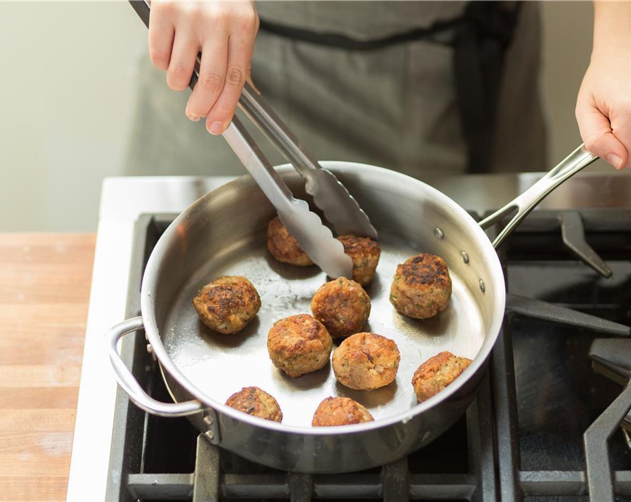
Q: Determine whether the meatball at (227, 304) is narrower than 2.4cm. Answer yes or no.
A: No.
